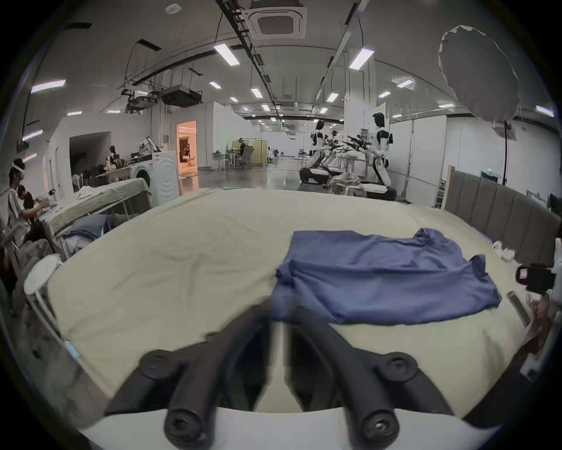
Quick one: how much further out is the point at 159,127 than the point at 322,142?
About 1.57 m.
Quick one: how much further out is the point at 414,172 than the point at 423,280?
About 2.26 m.
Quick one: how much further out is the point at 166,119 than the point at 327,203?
About 4.43 m.
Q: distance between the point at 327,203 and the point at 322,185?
About 3.21 m.
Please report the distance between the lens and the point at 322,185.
About 3.85 m.
